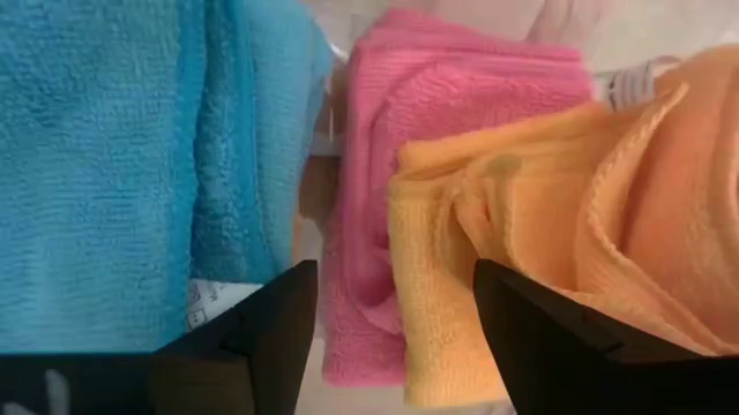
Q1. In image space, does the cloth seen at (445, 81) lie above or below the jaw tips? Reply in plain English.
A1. The cloth seen at (445, 81) appears above the jaw tips in the frame.

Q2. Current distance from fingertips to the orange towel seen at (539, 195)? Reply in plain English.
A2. 0.047 meters away.

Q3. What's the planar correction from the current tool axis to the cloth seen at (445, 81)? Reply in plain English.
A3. I'd say 0.015 meters to the right and 0.052 meters up.

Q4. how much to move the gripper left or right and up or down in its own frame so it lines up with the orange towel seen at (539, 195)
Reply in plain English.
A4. To line the gripper up with the orange towel seen at (539, 195) in its own frame, it should move 0.041 meters to the right and 0.020 meters up.

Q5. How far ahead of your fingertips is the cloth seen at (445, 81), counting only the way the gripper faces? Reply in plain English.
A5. Something like 0.035 meters.

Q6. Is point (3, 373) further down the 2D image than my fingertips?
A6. Yes.

